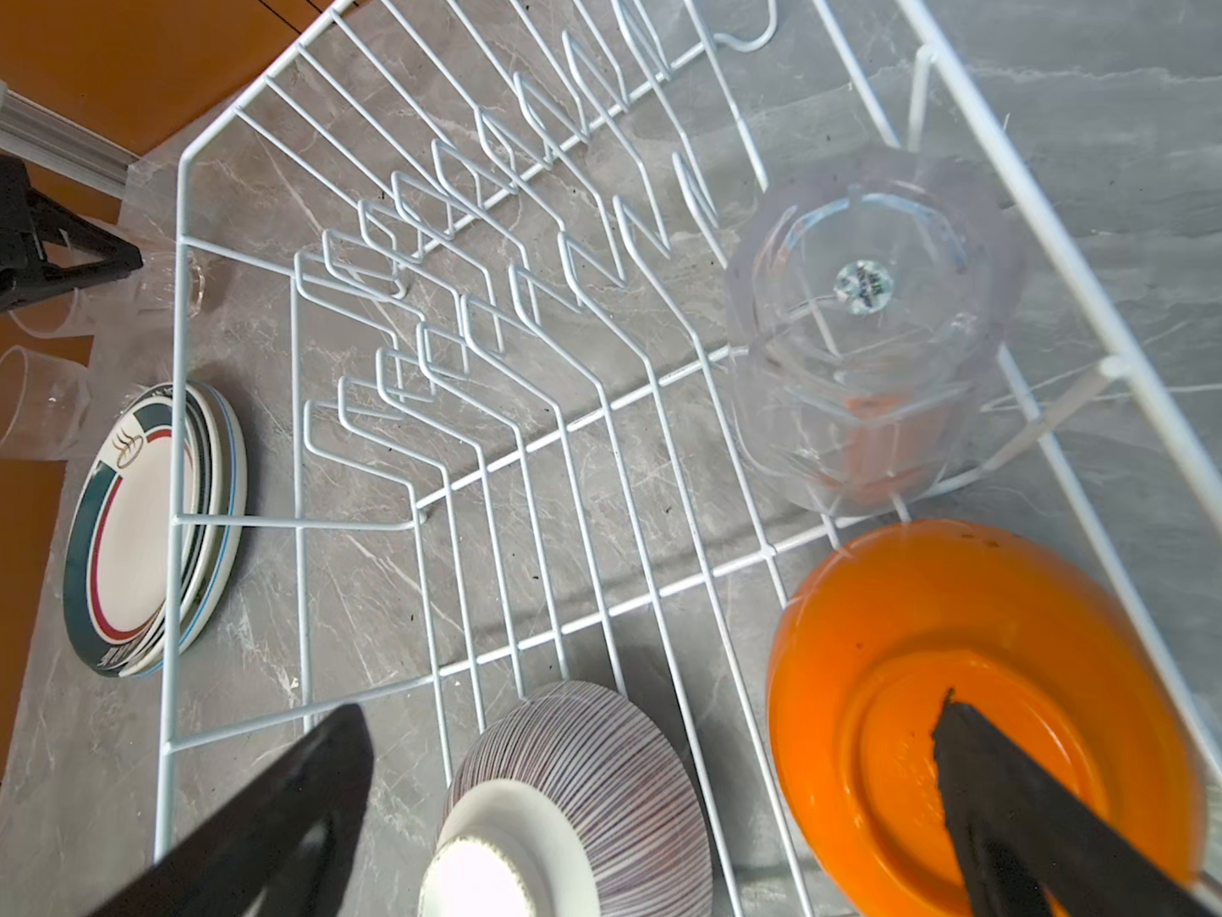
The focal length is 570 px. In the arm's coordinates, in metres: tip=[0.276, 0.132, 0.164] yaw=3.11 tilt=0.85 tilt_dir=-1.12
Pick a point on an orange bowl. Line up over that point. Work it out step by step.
Orange bowl: at (944, 608)
Spot straight below the gripper: (785, 657)
Error right in the picture ≈ 0.045 m
Error up in the picture ≈ 0.015 m
Picture right, in the arm's axes = (cos(yaw), sin(yaw)) = (cos(3.11), sin(3.11)) = (-1.000, 0.032)
Picture up, in the arm's axes = (-sin(yaw), cos(yaw)) = (-0.032, -1.000)
Move = error right × picture right + error up × picture up = 0.045 × (-1.000, 0.032) + 0.015 × (-0.032, -1.000) = (-0.045, -0.014) m
Target = tip + move = (0.276, 0.132) + (-0.045, -0.014) = (0.231, 0.118) m
Length of the move = √((-0.045)² + (-0.014)²) = 0.047 m
Lined up before the move (within 0.02 m)? 0.047 ≥ 0.02, so no
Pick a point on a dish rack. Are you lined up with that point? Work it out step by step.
Dish rack: at (514, 262)
Spot straight below the gripper: (785, 657)
Error right in the picture ≈ -0.168 m
Error up in the picture ≈ 0.194 m
Picture right, in the arm's axes = (cos(yaw), sin(yaw)) = (cos(3.11), sin(3.11)) = (-1.000, 0.032)
Picture up, in the arm's axes = (-sin(yaw), cos(yaw)) = (-0.032, -1.000)
Move = error right × picture right + error up × picture up = -0.168 × (-1.000, 0.032) + 0.194 × (-0.032, -1.000) = (0.162, -0.199) m
Target = tip + move = (0.276, 0.132) + (0.162, -0.199) = (0.438, -0.067) m
Length of the move = √(0.162² + (-0.199)²) = 0.257 m
Lined up (within 0.02 m)? 0.257 ≥ 0.02, so no
